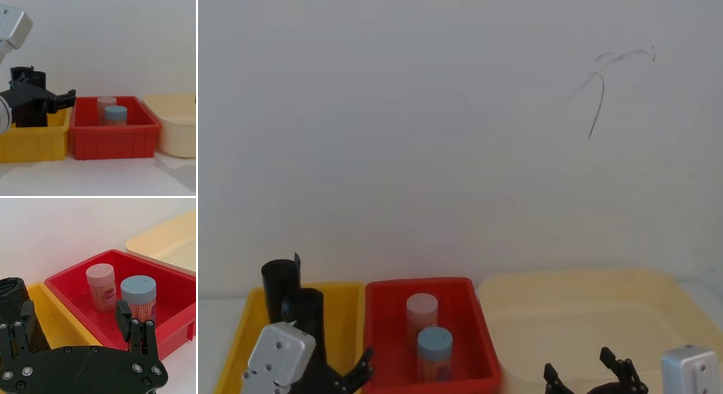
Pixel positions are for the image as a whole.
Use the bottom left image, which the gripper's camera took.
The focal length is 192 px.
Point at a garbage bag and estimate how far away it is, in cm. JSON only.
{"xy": [4, 298], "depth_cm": 17.4}
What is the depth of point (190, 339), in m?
0.259
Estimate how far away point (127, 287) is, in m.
0.272
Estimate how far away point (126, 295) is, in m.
0.268
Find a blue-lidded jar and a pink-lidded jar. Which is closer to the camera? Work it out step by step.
Blue-lidded jar: at (138, 295), depth ≈ 25.6 cm
Pink-lidded jar: at (101, 286), depth ≈ 32.6 cm
Depths: 25.6 < 32.6
Answer: blue-lidded jar
